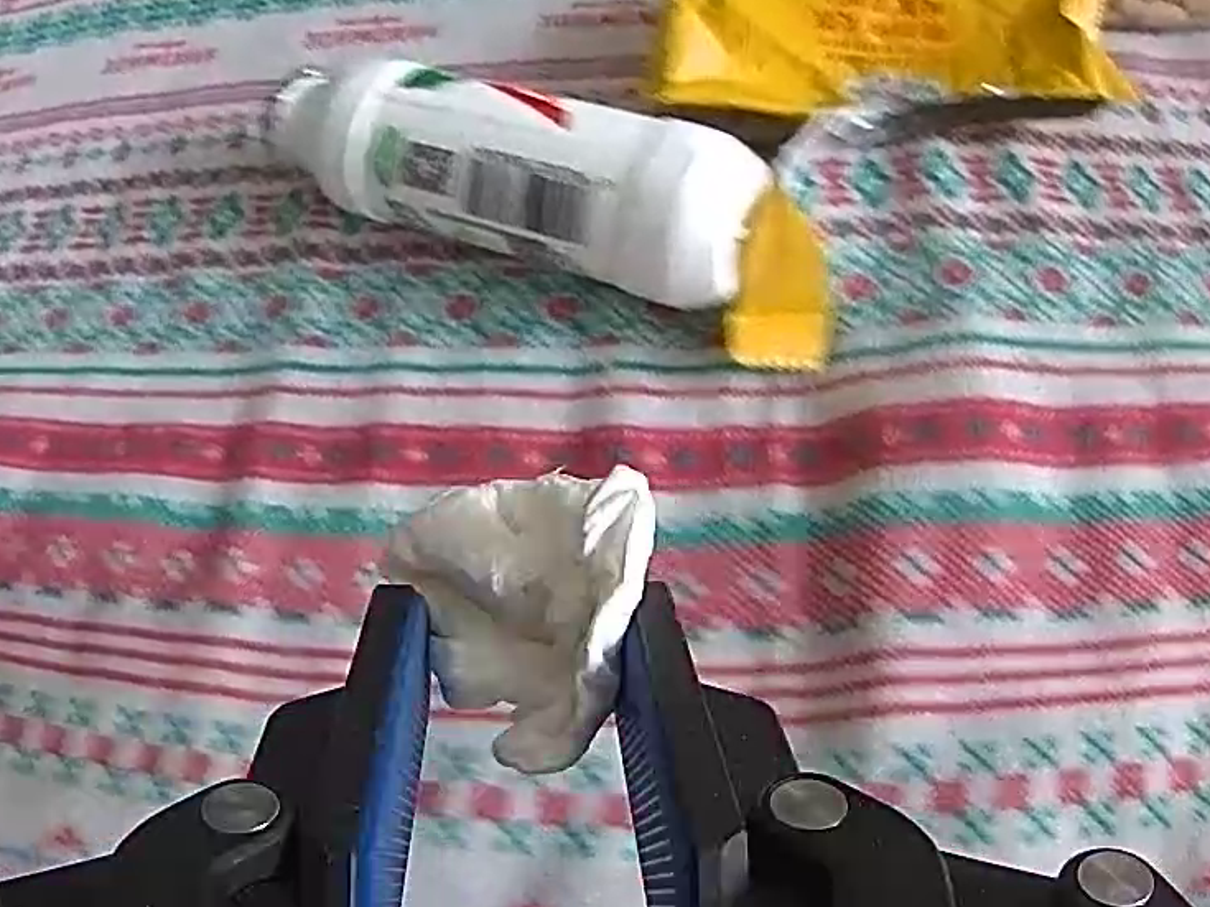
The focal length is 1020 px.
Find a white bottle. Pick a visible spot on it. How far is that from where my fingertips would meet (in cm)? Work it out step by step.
Where the fingertips would meet: pixel (531, 636), depth ≈ 12.9 cm
White bottle: pixel (603, 191), depth ≈ 19.3 cm
Forward = object depth - fingertip depth = 19.3 - 12.9 = 6.4 cm
Right of the fingertips ≈ 1.4 cm
Down from the fingertips ≈ -6.8 cm
Straight-line distance = √(forward² + right² + down²) = √(6.4² + 1.4² + (-6.8)²) = 9.4 cm
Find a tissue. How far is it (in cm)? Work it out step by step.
Pixel: (530, 570)
Opposite edges: (510, 481), (555, 769)
Apparent size = √((555 - 510)² + (769 - 481)²) = 291 px
True size ≈ 3.5 cm
Distance from the camera = focal length × true size / apparent size = 1020 × 3.5 / 291 = 12.3 cm
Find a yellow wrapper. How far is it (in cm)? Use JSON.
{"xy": [767, 35], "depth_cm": 23.6}
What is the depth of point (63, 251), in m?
0.256
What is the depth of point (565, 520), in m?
0.117
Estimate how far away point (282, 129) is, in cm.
22.7
